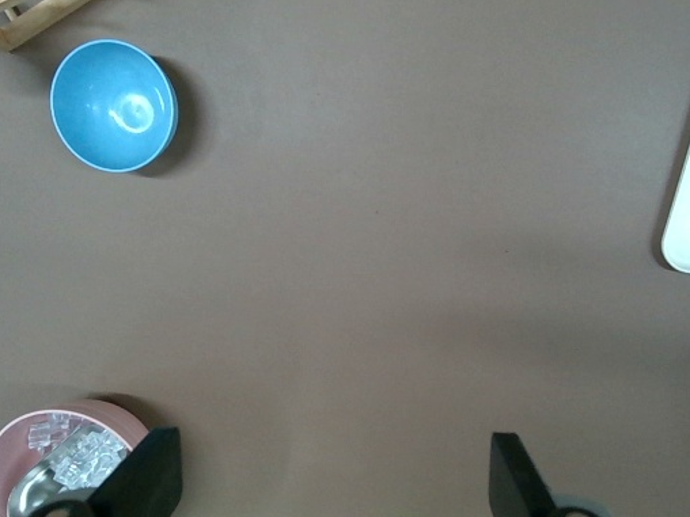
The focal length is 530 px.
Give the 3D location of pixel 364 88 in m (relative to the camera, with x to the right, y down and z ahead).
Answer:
(0.022, -0.189, 0.586)

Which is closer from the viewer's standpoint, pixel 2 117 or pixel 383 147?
pixel 383 147

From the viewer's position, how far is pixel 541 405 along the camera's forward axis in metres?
0.630

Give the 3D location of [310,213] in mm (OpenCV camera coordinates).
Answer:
(-40, -52, 617)

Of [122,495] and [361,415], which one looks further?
[361,415]

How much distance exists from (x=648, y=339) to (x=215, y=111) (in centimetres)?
57.1

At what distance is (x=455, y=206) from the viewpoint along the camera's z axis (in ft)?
1.963

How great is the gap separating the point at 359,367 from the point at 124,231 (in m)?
0.327

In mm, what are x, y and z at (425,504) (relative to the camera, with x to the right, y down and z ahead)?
(104, 316, 668)

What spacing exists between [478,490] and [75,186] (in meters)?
0.622

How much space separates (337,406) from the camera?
0.656 metres

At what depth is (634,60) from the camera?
551 mm

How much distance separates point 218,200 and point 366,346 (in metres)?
0.248

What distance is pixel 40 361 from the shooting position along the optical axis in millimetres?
686

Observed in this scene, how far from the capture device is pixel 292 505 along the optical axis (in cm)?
68.7

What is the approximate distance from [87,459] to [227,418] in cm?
16.6

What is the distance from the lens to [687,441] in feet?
2.031

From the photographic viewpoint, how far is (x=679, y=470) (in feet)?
2.055

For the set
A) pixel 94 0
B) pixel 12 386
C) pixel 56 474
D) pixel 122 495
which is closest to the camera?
pixel 122 495

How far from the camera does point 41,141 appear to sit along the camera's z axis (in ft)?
2.080

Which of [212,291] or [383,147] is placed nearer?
[383,147]

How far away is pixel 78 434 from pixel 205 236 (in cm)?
28.1

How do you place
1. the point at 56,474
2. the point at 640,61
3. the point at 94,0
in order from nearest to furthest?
the point at 640,61, the point at 94,0, the point at 56,474
